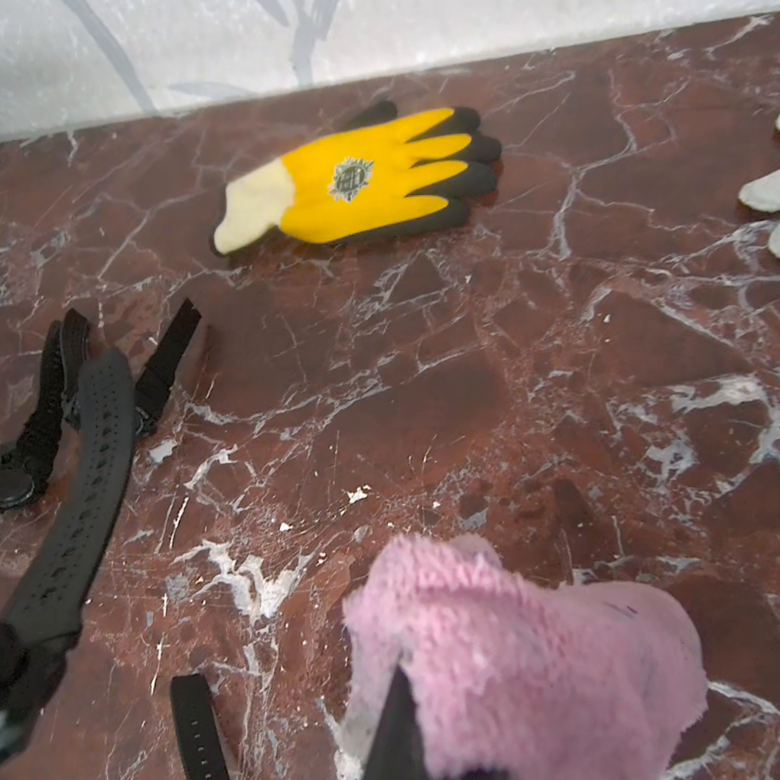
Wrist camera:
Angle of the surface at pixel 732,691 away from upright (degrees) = 90 deg
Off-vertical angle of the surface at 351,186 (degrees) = 86 deg
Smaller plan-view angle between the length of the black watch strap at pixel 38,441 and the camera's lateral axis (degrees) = 77 deg
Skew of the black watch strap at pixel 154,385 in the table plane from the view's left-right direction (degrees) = 77 deg
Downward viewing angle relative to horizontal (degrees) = 59 deg
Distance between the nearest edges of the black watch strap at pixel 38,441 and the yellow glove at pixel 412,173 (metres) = 0.140m
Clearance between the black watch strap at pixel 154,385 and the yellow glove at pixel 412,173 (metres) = 0.053m
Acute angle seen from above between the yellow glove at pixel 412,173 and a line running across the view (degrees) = 5 deg
